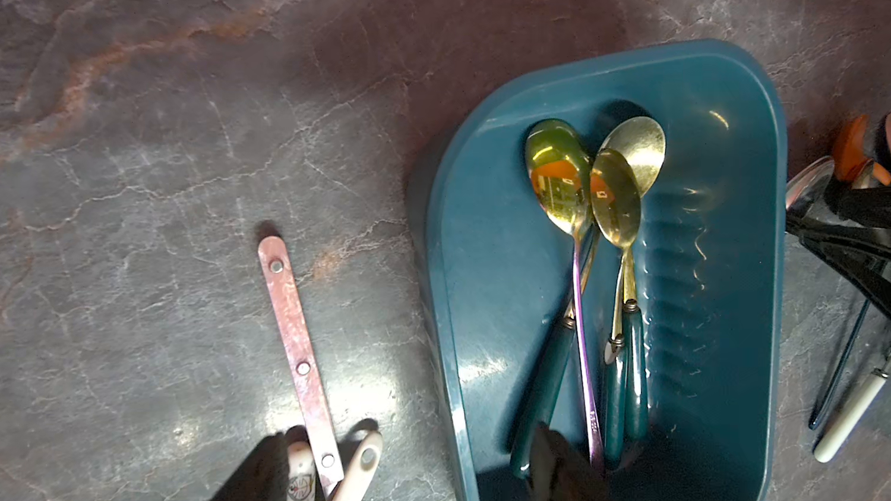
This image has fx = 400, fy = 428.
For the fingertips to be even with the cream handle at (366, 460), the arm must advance 68 millimetres.
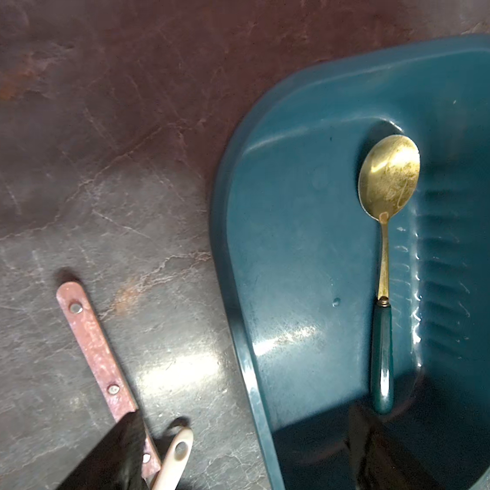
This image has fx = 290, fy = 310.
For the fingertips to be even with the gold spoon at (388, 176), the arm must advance 120 millimetres.
